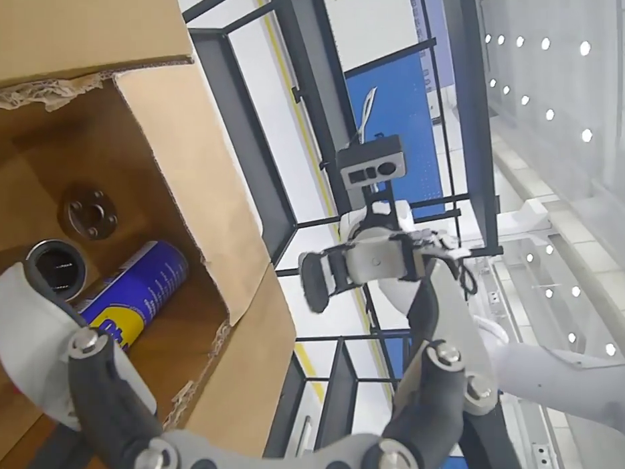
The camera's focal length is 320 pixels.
Looking at the picture, what's the actual width of the small round metal disc?
Answer:
roughly 62 mm
Give me the range from the camera to the dark upright cylinder.
Answer:
roughly 266 mm
